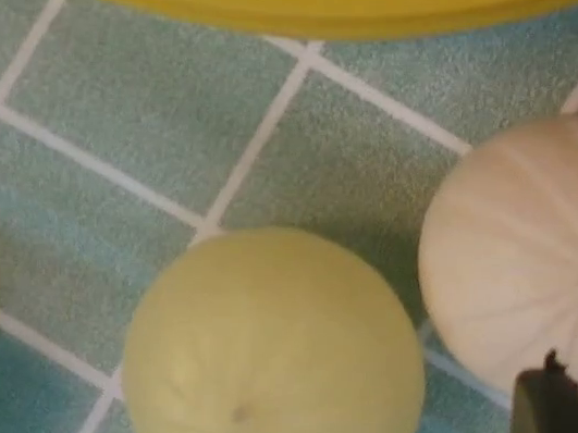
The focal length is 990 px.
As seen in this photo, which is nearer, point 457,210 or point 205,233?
point 457,210

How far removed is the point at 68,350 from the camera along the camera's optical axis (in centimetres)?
20.3

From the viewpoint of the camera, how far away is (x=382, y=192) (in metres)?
0.19

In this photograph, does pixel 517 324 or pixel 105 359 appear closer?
pixel 517 324

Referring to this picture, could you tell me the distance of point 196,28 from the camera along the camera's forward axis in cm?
19.3

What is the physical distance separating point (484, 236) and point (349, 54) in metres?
0.05

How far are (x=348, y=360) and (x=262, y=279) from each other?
20mm

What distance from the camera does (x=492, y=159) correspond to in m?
0.17

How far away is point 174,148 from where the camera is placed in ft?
0.64

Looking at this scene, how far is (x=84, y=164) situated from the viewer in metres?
0.20

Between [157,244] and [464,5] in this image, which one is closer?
[464,5]

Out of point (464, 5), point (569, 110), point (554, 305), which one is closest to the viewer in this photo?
point (464, 5)

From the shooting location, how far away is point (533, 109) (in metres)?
0.19

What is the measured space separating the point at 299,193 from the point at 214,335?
0.136 ft

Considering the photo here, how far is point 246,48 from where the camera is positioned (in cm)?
19.2

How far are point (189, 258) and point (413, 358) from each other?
1.71 inches

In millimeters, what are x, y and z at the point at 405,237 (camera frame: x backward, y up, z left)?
(-194, -4, -23)

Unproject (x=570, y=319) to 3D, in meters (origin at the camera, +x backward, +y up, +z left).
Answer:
(-0.156, -0.016, -0.044)

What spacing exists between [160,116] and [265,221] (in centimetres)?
2.9

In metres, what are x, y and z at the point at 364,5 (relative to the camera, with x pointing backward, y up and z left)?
(-0.125, 0.027, -0.010)

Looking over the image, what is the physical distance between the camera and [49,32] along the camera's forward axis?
0.19 meters

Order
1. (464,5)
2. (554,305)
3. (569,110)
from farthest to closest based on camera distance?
(569,110) > (554,305) > (464,5)
